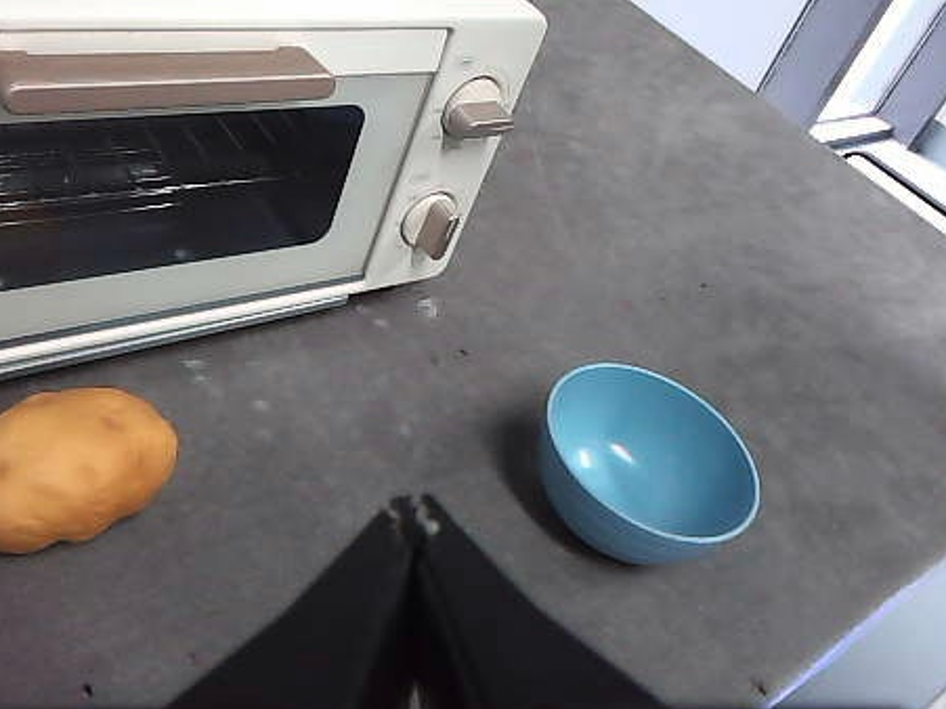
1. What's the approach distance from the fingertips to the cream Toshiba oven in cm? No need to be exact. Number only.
30
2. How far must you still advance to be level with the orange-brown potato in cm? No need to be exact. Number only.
24
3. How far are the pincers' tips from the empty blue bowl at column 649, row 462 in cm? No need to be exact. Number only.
45
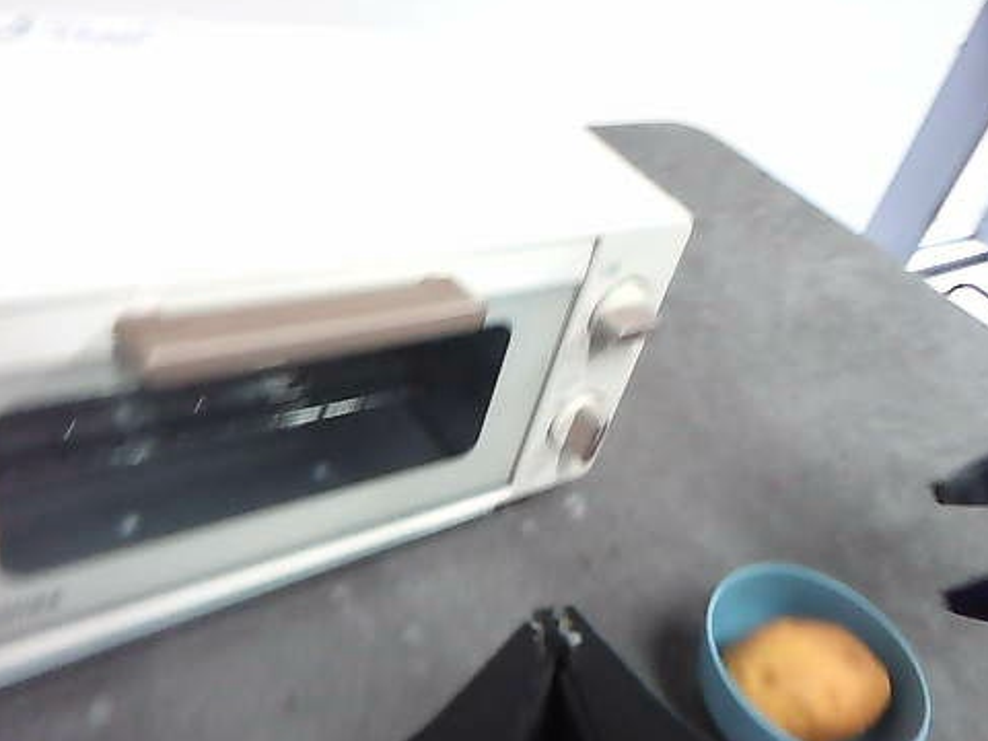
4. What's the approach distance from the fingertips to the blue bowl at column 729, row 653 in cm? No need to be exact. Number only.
32
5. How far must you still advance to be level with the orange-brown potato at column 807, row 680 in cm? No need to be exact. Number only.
30
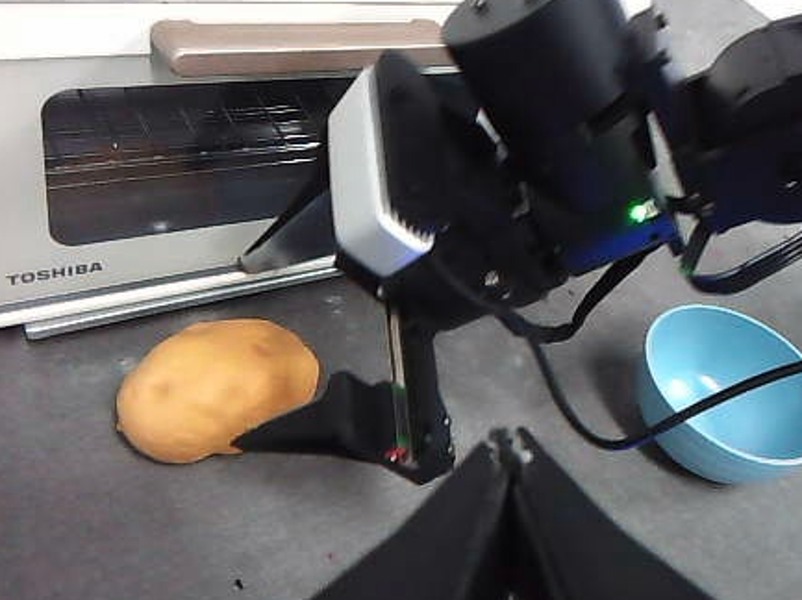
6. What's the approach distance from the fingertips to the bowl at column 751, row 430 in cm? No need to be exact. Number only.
36
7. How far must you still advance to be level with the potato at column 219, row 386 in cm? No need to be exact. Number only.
24
